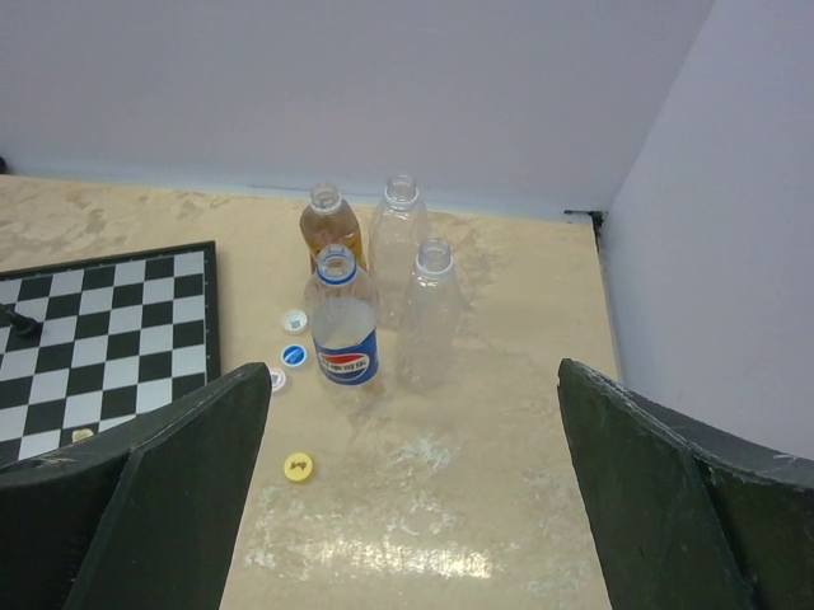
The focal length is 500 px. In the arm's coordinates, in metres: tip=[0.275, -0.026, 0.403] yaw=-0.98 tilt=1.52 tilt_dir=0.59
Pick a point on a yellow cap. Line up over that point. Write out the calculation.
Yellow cap: pixel (298, 469)
Where the gripper would land: (404, 584)
Error right in the image: about -0.109 m
Error up in the image: about 0.102 m
Image right, in the arm's axes = (cos(yaw), sin(yaw)) = (cos(-0.98), sin(-0.98)) = (0.557, -0.830)
Image up, in the arm's axes = (-sin(yaw), cos(yaw)) = (0.830, 0.557)
Move = error right * image right + error up * image up = -0.109 * (0.557, -0.830) + 0.102 * (0.830, 0.557) = (0.024, 0.147) m
Goal = tip + move = (0.275, -0.026) + (0.024, 0.147) = (0.299, 0.121) m
Length of the move = sqrt(0.024^2 + 0.147^2) = 0.149 m
Lined up before moving (within 0.02 m)? 0.149 >= 0.02, so no
